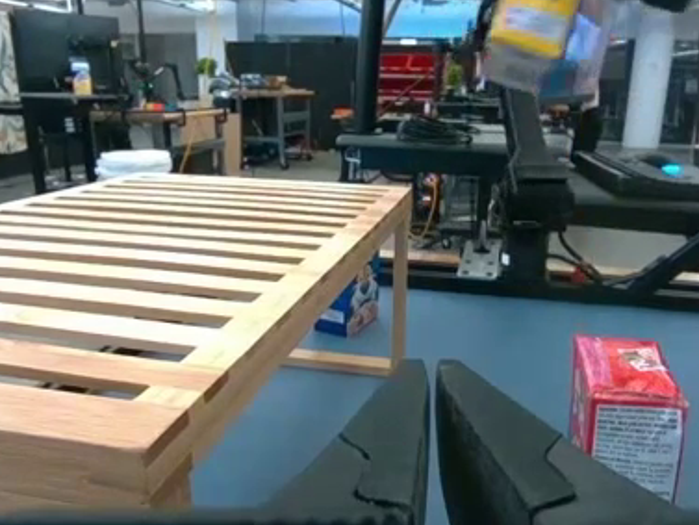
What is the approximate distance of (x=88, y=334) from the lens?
199mm

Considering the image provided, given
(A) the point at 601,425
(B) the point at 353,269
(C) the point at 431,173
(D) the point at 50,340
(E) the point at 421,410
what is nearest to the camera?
(E) the point at 421,410

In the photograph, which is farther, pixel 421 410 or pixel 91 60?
pixel 91 60

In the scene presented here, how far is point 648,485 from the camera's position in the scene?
0.262 meters

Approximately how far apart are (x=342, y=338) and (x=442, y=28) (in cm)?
414.1

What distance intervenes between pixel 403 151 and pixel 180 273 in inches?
37.64

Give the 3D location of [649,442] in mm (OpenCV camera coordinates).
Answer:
(134, 80, 258)

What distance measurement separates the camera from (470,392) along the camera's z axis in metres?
0.088

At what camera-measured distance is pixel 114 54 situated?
4.301 m

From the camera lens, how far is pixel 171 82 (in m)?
4.979

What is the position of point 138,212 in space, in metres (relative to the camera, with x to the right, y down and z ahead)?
(-0.132, -0.031, 0.384)

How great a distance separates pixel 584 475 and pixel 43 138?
509.5cm

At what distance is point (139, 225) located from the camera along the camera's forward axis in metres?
0.349

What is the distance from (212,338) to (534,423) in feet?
0.460

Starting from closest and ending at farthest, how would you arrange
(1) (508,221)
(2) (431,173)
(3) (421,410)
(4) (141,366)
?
(3) (421,410)
(4) (141,366)
(1) (508,221)
(2) (431,173)

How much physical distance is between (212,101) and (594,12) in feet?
14.238

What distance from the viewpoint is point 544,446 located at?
70mm

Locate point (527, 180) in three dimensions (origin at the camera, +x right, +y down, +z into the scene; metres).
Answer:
(0.209, -0.095, 0.698)

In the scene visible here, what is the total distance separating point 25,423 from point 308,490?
11.6 centimetres

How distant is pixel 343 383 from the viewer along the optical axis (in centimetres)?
52.3

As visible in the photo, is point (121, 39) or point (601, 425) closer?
point (601, 425)

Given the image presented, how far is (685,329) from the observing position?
25.32 inches

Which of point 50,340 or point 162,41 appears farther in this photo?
point 162,41
